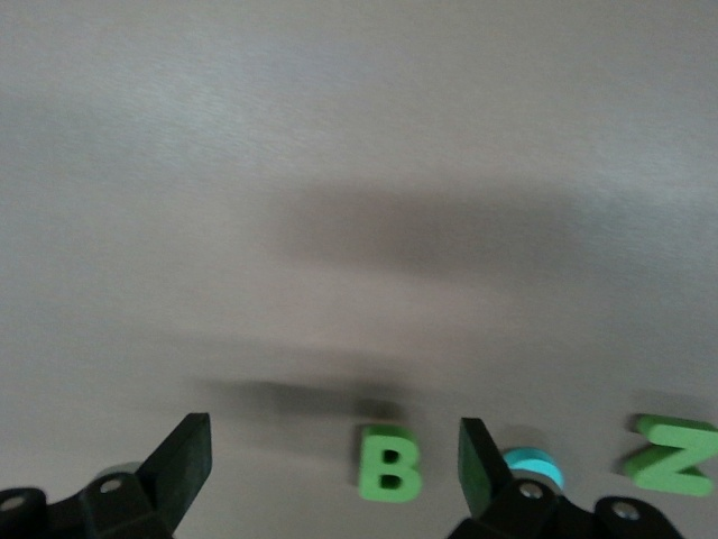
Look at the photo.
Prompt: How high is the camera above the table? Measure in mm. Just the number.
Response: 160

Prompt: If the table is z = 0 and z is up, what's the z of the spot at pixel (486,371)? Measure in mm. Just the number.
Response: 0

